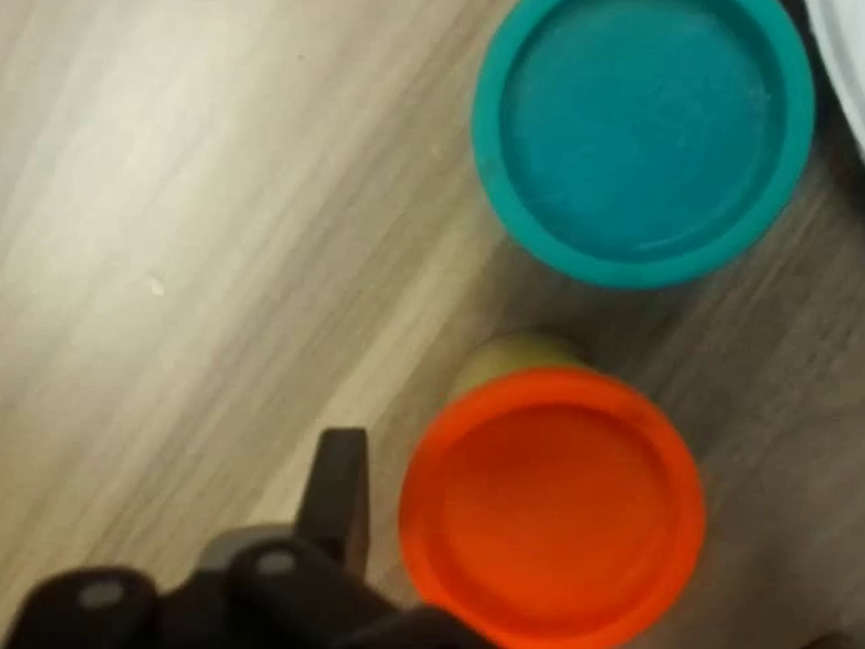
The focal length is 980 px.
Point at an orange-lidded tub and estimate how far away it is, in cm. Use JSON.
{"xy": [552, 514], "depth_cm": 16.4}
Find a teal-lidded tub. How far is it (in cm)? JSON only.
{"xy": [643, 117], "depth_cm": 15.0}
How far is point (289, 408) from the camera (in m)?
0.22
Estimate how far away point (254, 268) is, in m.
0.21
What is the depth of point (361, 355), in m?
0.21
